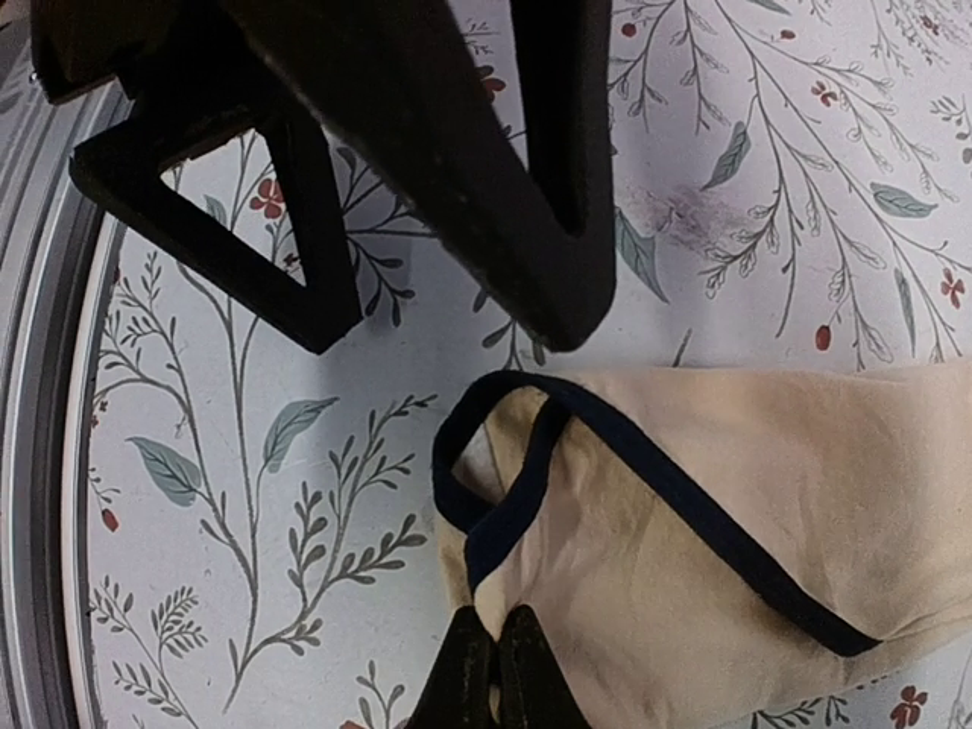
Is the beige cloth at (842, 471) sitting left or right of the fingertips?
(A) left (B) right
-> (B)
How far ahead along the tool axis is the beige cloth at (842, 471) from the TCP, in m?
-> 0.029 metres.
